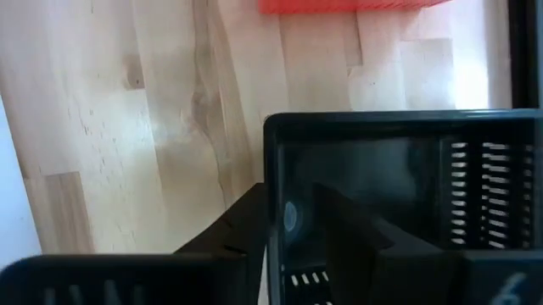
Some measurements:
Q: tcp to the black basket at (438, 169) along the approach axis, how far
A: 0.089 m
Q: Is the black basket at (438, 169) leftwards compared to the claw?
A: No
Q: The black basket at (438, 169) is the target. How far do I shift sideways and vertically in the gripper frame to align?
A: Right by 0.112 m and down by 0.027 m
